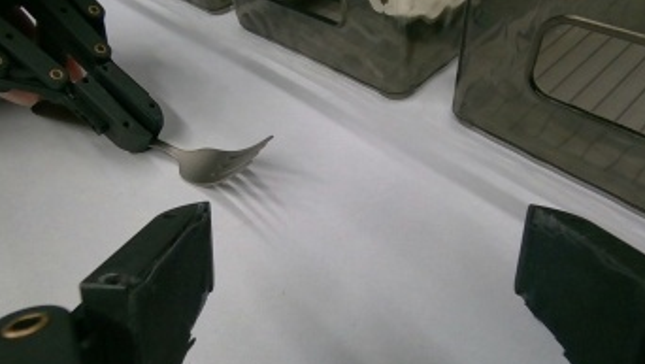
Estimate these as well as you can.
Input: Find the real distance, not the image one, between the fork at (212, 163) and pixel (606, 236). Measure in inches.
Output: Just about 6.5 inches.
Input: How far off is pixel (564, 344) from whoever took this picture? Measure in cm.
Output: The camera is 8.0 centimeters from pixel (564, 344).
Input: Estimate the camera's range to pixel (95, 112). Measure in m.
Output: I'd say 0.200 meters.
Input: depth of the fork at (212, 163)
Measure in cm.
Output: It's about 20.0 centimeters away.
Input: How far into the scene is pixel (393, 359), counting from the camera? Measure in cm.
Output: It's 13.0 centimeters away.
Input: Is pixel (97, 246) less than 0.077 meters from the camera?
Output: No
